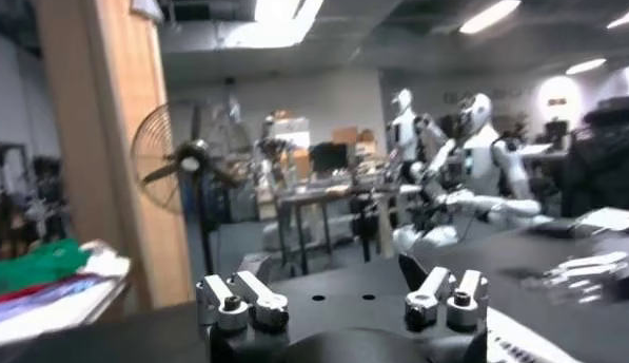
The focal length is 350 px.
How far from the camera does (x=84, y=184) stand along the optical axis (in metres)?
1.48

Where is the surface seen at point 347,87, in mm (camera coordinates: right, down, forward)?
(741, -2118, 7776)

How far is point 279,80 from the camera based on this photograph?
7.55 meters

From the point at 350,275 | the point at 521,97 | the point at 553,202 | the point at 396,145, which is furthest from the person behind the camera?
the point at 521,97

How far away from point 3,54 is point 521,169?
5.96 meters

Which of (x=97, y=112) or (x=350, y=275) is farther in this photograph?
(x=97, y=112)

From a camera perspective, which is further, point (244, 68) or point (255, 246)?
point (244, 68)

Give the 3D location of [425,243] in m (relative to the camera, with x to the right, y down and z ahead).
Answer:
(0.938, 0.521, 2.907)

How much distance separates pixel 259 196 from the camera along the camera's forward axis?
20.804ft

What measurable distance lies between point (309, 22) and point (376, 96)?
2900 millimetres

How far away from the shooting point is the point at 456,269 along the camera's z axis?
2.112 ft

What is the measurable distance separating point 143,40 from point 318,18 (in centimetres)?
439.5

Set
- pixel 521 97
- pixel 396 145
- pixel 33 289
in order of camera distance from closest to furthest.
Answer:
pixel 33 289 → pixel 396 145 → pixel 521 97

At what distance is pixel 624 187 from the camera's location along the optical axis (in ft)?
6.18

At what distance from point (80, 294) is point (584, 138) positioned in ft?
8.63

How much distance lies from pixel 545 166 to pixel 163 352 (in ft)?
14.34

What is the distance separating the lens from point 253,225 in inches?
225.96

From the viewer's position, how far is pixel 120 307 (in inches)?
44.41

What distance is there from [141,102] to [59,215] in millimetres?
1991

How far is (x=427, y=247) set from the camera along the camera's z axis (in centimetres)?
290.9

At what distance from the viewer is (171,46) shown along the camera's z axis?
216.12 inches

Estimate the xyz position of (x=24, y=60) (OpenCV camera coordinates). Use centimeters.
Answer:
(-400.1, -166.5, 484.2)

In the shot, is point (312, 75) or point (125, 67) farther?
point (312, 75)
